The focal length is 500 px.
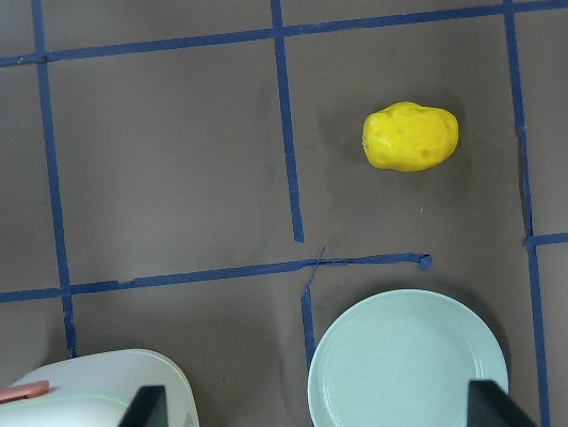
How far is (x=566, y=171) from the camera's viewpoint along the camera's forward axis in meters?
0.50

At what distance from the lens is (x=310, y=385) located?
47.8cm

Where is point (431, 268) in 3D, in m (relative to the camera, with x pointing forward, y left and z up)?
(0.497, -0.147, -0.055)

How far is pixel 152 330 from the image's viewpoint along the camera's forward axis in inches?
19.46

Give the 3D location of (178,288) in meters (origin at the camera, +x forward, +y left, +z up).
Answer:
(0.494, 0.105, -0.075)

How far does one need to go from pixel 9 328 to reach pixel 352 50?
44.0 centimetres

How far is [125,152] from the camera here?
49.0 cm

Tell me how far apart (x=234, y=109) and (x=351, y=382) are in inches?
11.55

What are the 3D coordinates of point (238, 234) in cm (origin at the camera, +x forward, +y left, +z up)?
(49.3, 4.6, -2.1)

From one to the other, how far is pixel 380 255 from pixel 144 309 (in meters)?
0.24

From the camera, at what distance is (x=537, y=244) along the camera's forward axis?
496mm

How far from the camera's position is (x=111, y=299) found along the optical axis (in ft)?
1.62

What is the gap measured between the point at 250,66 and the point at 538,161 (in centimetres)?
30.1

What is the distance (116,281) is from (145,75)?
0.21 meters

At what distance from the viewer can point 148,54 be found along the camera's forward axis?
48.8 centimetres

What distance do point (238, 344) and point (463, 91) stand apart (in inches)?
13.23

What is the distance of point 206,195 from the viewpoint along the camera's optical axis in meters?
0.49

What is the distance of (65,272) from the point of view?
0.49 metres
